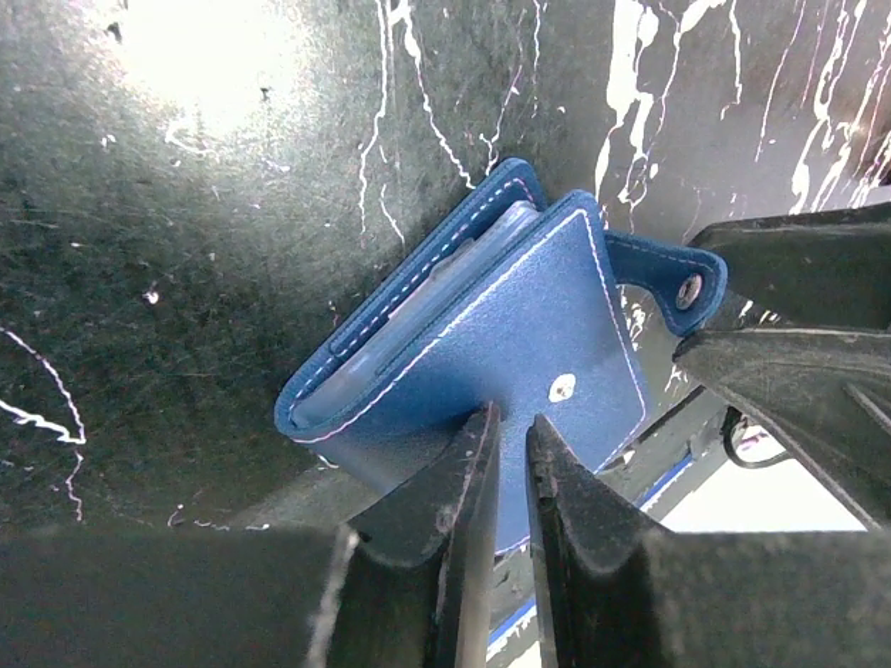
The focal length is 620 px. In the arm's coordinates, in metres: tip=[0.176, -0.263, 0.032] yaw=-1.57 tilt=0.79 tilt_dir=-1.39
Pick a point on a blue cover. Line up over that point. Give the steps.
Blue cover: pixel (530, 330)
Where the gripper would land: (505, 418)
Offset right in the image ≈ 0.008 m
Offset up in the image ≈ 0.023 m
Image right, in the arm's axes = (cos(yaw), sin(yaw)) = (cos(-1.57), sin(-1.57)) = (0.001, -1.000)
Image up, in the arm's axes = (-sin(yaw), cos(yaw)) = (1.000, 0.001)
Move = offset right · image right + offset up · image up = 0.008 · (0.001, -1.000) + 0.023 · (1.000, 0.001) = (0.023, -0.008) m
New position = tip + move = (0.176, -0.263) + (0.023, -0.008) = (0.199, -0.271) m
Distance to move = √(0.023² + (-0.008)²) = 0.024 m
Lined up before moving (within 0.02 m)? 0.024 ≥ 0.02, so no
